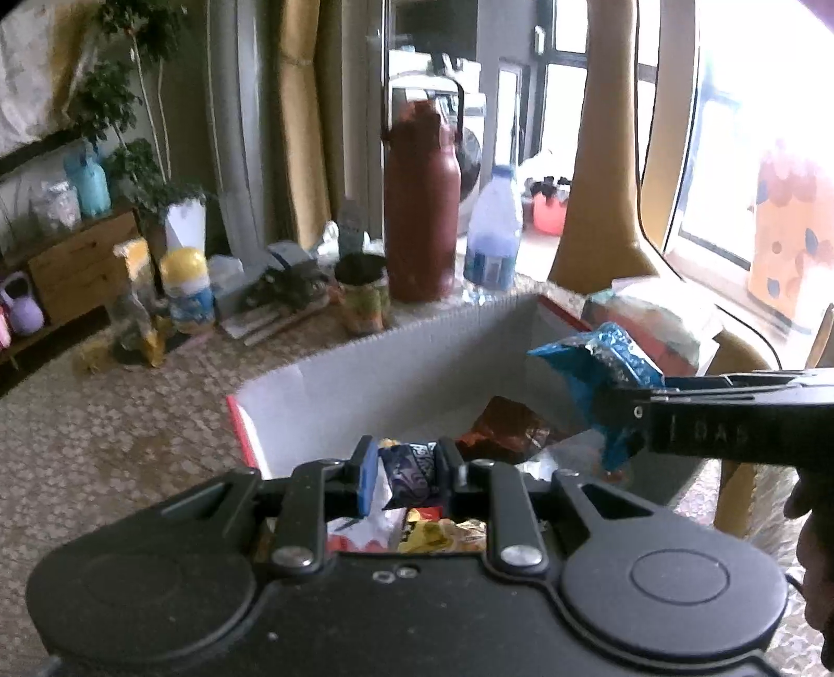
Query: For the yellow canister, the stationary target, which direction must the small jar be moved horizontally in the image?
Result: left
Query: Going by the photo, to move the yellow canister to where the small dark purple snack packet is, would you go right or left?
Result: right
Query: Is the tall red flask less than 5 cm wide? True or false?
Result: false
